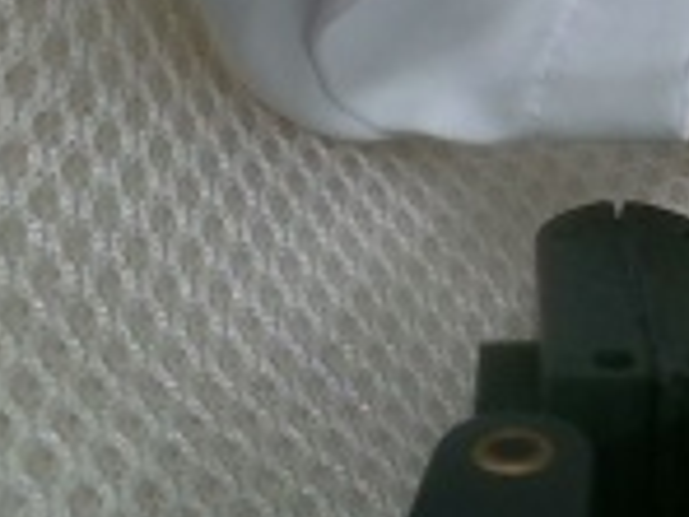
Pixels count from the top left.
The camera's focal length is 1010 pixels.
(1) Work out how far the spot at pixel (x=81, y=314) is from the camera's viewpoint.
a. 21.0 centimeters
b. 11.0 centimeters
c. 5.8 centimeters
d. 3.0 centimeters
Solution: b
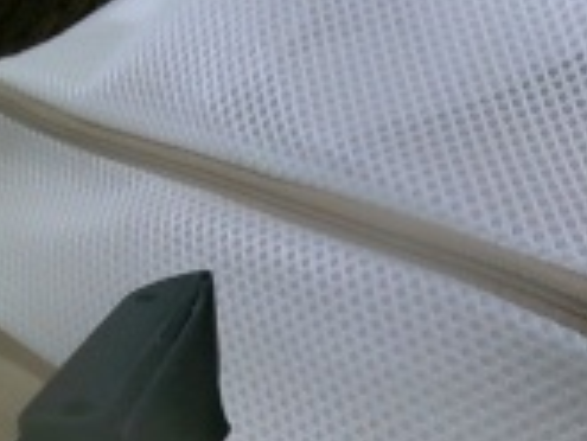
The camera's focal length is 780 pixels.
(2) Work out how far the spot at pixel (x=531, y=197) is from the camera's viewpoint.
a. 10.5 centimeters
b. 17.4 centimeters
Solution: b
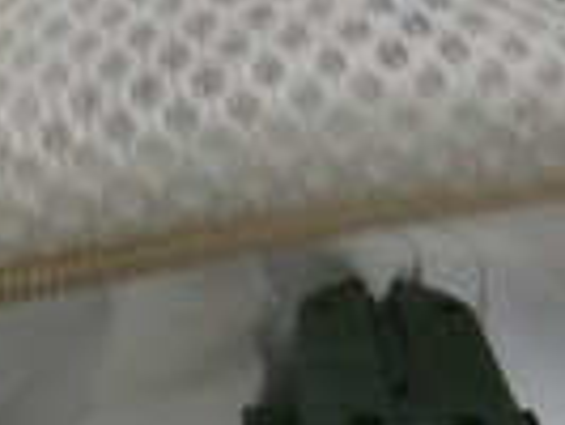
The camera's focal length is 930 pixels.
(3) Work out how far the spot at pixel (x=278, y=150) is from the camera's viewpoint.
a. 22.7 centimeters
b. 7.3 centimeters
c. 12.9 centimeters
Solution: b
